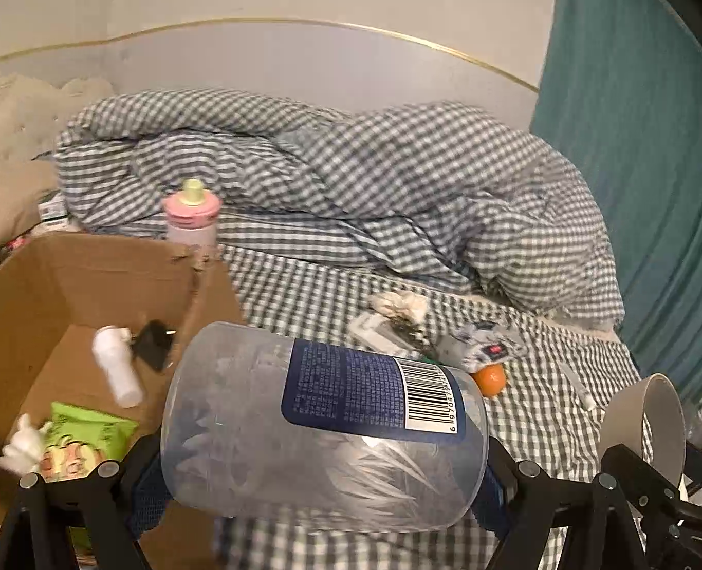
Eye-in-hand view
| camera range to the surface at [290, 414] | 70 millimetres. |
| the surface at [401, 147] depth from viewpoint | 457 millimetres. |
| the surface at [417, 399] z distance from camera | 80 millimetres. |
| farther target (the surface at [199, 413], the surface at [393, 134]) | The surface at [393, 134]. |
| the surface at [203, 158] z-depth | 483 millimetres. |
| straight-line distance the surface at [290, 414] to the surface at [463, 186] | 501 millimetres. |
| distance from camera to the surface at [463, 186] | 485 millimetres. |
